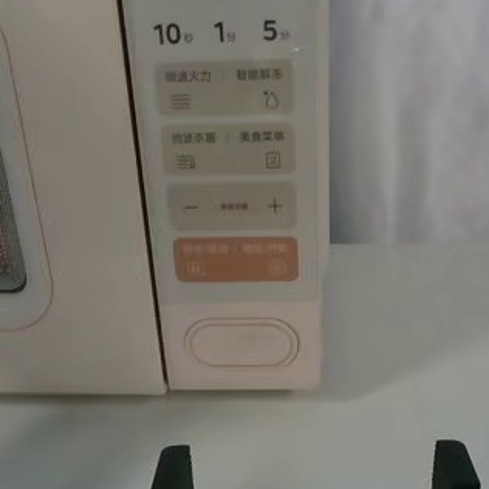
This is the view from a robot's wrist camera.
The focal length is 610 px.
The distance between the camera and the control panel at x=242, y=344 comes out to 31cm.
Width-wise, the orange key at x=239, y=259 comes in at 2cm.
The depth of the orange key at x=239, y=259 is 29cm.
The longest measurement of the orange key at x=239, y=259 is around 6cm.
